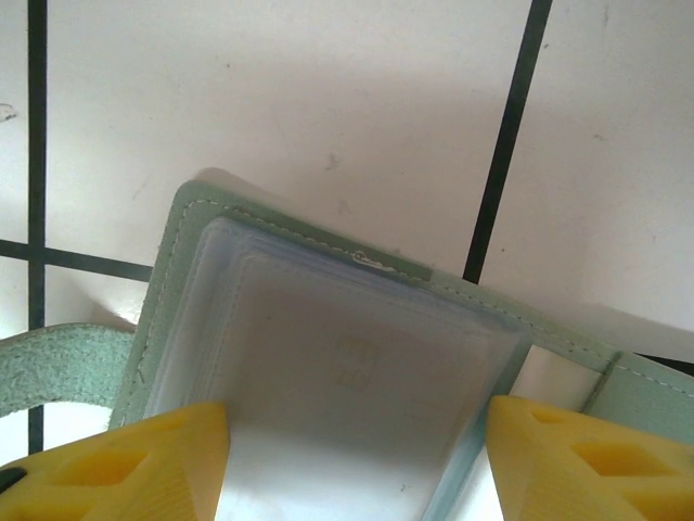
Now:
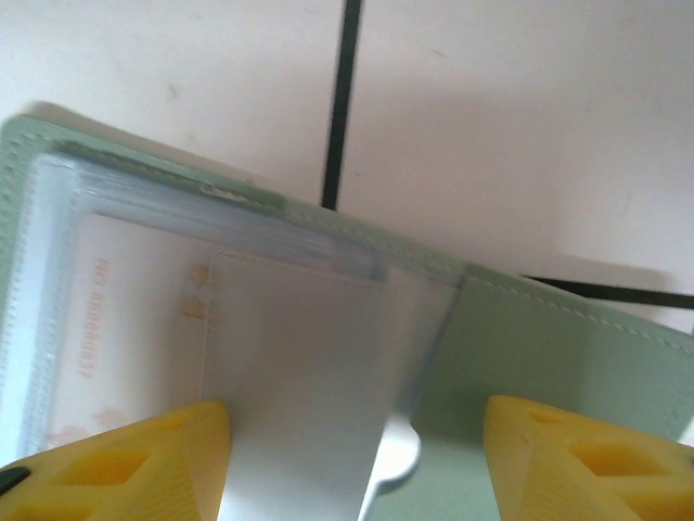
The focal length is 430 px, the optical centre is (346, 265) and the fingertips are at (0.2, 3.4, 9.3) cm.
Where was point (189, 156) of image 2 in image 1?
[343, 225]
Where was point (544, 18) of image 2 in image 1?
out of view
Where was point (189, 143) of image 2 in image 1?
[343, 211]
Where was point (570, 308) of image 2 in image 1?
out of view
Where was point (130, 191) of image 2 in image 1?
[287, 258]
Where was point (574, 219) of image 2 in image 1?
out of view
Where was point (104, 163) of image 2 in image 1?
[265, 229]
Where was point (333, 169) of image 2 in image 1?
[480, 242]
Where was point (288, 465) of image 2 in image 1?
out of view
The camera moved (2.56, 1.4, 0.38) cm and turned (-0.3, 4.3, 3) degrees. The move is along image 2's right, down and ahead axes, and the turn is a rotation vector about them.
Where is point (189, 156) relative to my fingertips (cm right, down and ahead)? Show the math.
Match in image 1: (343, 225)
Lens distortion: small
Without the rotation = (343, 225) rotated by (0.3, -4.3, -3) degrees = (308, 224)
Shift in x = 308 − 189 = 119 px
Pixels from centre = 308 − 346 = -38 px
Depth = (focal length × move right − pixels from centre × move ahead) ÷ shift = (430 × 2.56 − (-38) × 0.38) ÷ 119 = (1100.8 − (-14.44)) ÷ 119 = 1115.24 ÷ 119 = 9.4 cm
Right of the camera = (x − centre x) × depth ÷ focal length = (189 − 346) × 9.4 ÷ 430 = -3.4 cm
Down from the camera = (y − centre y) × depth ÷ focal length = (156 − 265) × 9.4 ÷ 430 = -2.4 cm
Offset = (right, down, depth) − fingertips = (-3.4, -2.4, 9.4) − (0.2, 3.4, 9.3) = (-3.6, -5.8, 0.1) cm
If I closed now, would that point be between the fingertips? no
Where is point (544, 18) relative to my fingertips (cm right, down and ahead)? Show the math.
Match in image 1: out of view, so can't triangulate
Estimated depth ≈ 9.0 cm
Right of the camera = (x − centre x) × depth ÷ focal length = (544 − 346) × 9.0 ÷ 430 = 4.1 cm
Down from the camera = (y − centre y) × depth ÷ focal length = (18 − 265) × 9.0 ÷ 430 = -5.2 cm
Offset = (right, down, depth) − fingertips = (4.1, -5.2, 9.0) − (0.2, 3.4, 9.3) = (3.9, -8.6, -0.3) cm
If I closed now, would that point be between the fingertips? no
